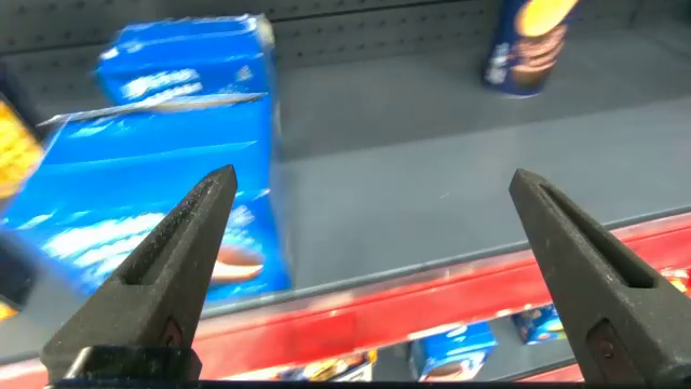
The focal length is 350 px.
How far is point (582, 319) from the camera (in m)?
0.09
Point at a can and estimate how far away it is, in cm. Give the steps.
Location: (533, 19)
Edges: (495, 33), (559, 51)
Size in pixels = sqrt((559 - 495)**2 + (51 - 33)**2) = 66 px
Physical size ~ 6.1 cm
Depth = focal length * physical size / size in pixels = 350 * 6.1 / 66 = 32.3 cm
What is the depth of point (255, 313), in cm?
19.8
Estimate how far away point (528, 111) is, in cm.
33.3
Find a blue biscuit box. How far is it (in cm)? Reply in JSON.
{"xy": [188, 57], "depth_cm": 24.2}
